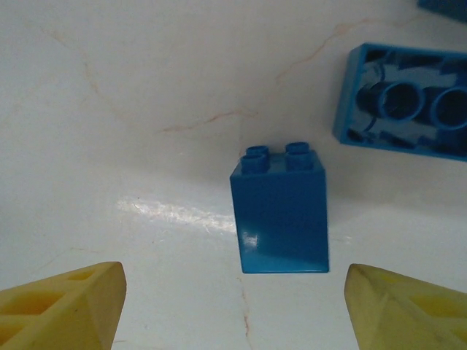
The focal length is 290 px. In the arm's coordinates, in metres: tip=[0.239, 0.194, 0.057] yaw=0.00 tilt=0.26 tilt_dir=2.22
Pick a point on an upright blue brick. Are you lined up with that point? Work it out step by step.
Upright blue brick: pixel (279, 217)
Where the gripper would land: (241, 258)
Offset right in the image: about 0.013 m
Offset up in the image: about 0.017 m
Image right, in the arm's axes = (cos(yaw), sin(yaw)) = (cos(0.00), sin(0.00)) = (1.000, 0.000)
Image up, in the arm's axes = (-sin(yaw), cos(yaw)) = (0.000, 1.000)
Move = offset right * image right + offset up * image up = 0.013 * (1.000, 0.000) + 0.017 * (0.000, 1.000) = (0.013, 0.017) m
Target = tip + move = (0.239, 0.194) + (0.013, 0.017) = (0.252, 0.211) m
Distance to move = sqrt(0.013^2 + 0.017^2) = 0.021 m
Lined up (within 0.02 m)? 0.021 >= 0.02, so no
